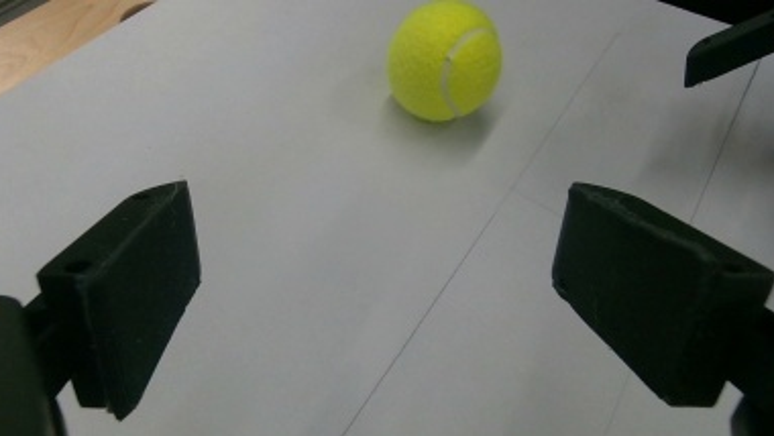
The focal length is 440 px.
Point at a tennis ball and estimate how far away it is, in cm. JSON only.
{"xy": [445, 47], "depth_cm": 22.9}
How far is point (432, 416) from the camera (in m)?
0.19
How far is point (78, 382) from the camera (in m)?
0.07
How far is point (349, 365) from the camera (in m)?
0.20
